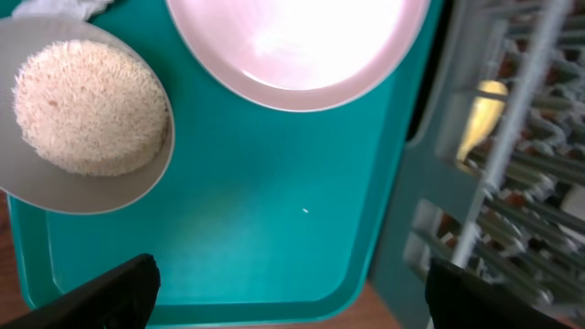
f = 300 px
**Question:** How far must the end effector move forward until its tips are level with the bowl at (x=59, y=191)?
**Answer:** To be level with the bowl at (x=59, y=191), the gripper must still advance 4.1in.

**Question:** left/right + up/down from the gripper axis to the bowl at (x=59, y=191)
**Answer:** In the gripper's own frame, pointing the fingers straight at the bowl at (x=59, y=191) calls for a shift of 6.3in to the left and 1.3in down.

